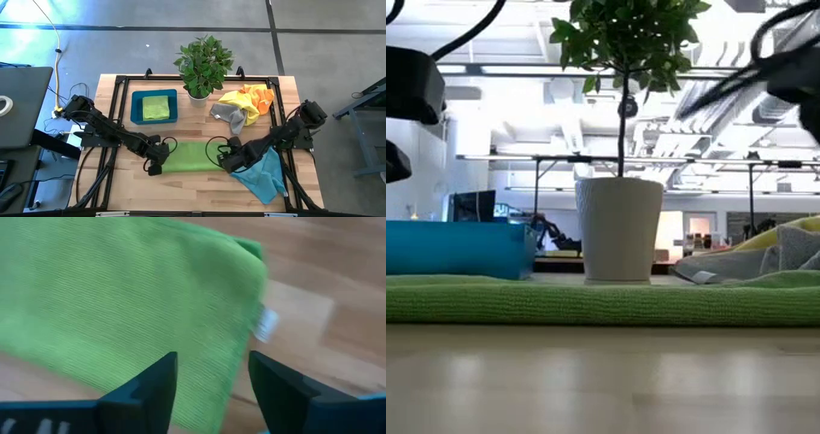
L/R of the white tag near 265,324 w.r.t. gripper = right
required vertical end effector shift to the white tag near 265,324, wrist frame = 0.7 cm up
remaining fingertip advance to the white tag near 265,324 = 3.7 cm
